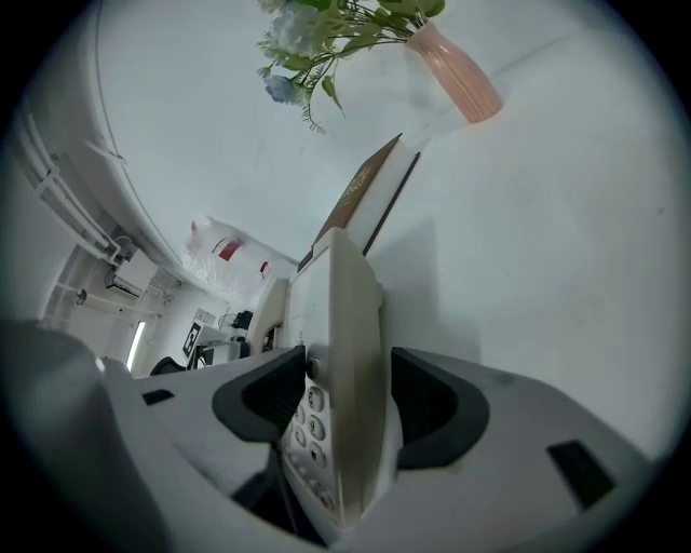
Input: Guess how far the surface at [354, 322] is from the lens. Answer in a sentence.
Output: The distance from the camera to the surface at [354, 322] comes out to 4.0in.
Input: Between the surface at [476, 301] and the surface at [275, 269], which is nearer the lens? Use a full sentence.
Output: Of the surface at [476, 301] and the surface at [275, 269], the one nearer the lens is the surface at [476, 301].
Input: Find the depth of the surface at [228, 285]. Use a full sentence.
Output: In this image, the depth of the surface at [228, 285] is roughly 30.2in.
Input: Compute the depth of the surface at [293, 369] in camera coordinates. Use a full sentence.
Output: From where the picture was taken, the surface at [293, 369] is about 3.4in away.
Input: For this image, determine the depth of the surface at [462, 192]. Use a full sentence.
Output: The image puts the surface at [462, 192] at a depth of 4.7in.
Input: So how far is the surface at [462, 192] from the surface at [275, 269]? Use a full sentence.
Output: In the real scene, the surface at [462, 192] and the surface at [275, 269] are separated by 34.2in, point to point.
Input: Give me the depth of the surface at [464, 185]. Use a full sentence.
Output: The distance between the lens and the surface at [464, 185] is 4.8in.
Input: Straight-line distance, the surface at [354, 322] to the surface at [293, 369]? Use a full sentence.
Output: Measured in 3D, the distance from the surface at [354, 322] to the surface at [293, 369] is 1.9in.
